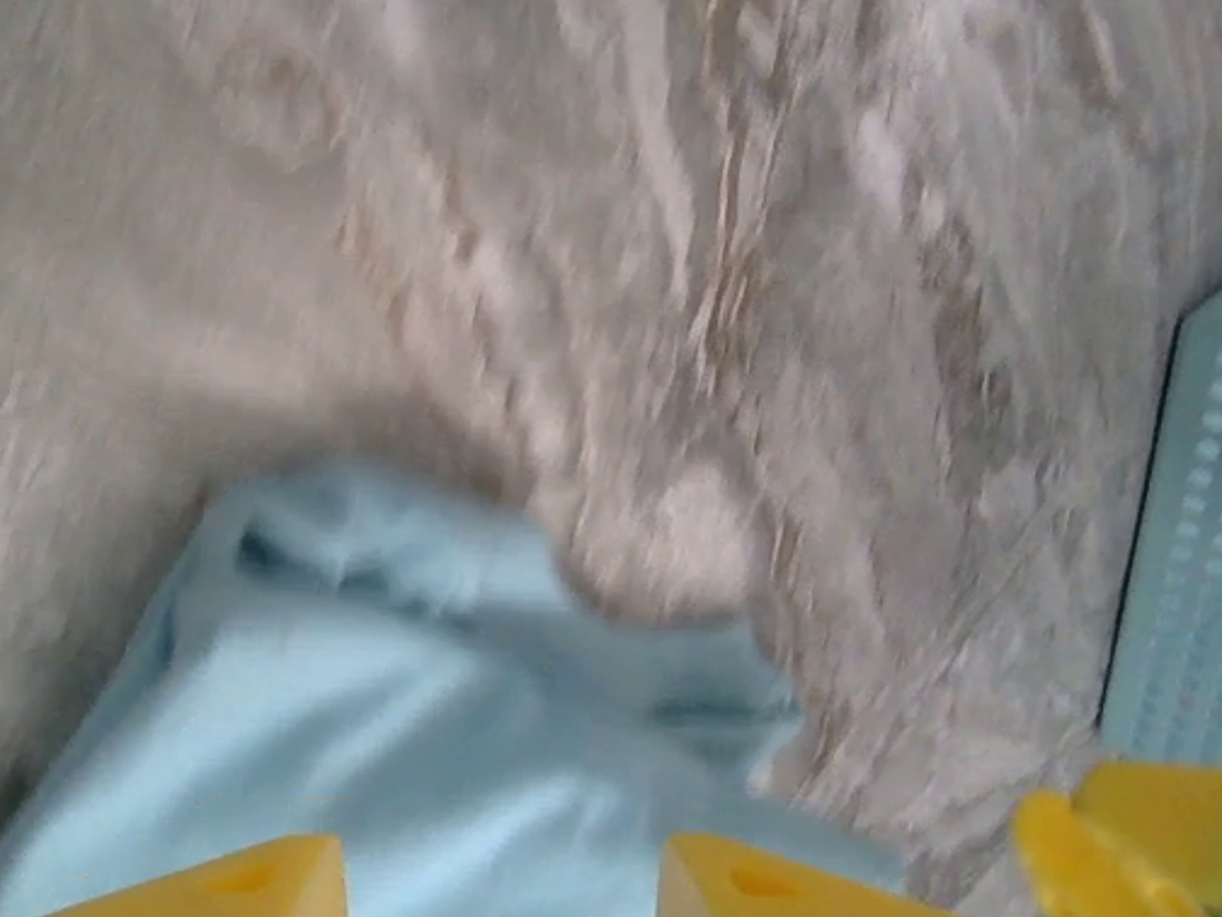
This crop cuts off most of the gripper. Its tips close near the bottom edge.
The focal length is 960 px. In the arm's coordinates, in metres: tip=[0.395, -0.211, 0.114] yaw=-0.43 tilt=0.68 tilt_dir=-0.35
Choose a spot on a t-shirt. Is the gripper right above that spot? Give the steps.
T-shirt: at (425, 772)
Going straight down, the gripper lands at: (188, 604)
Gap right in the image ≈ 0.036 m
Gap up in the image ≈ -0.042 m
Image right, in the arm's axes = (cos(yaw), sin(yaw)) = (cos(-0.43), sin(-0.43)) = (0.909, -0.417)
Image up, in the arm's axes = (-sin(yaw), cos(yaw)) = (0.417, 0.909)
Move = gap right × image right + gap up × image up = 0.036 × (0.909, -0.417) + (-0.042) × (0.417, 0.909) = (0.015, -0.053) m
Target = tip + move = (0.395, -0.211) + (0.015, -0.053) = (0.410, -0.264) m
Distance to move = √(0.015² + (-0.053)²) = 0.055 m
Lined up (within 0.02 m)? 0.055 ≥ 0.02, so no
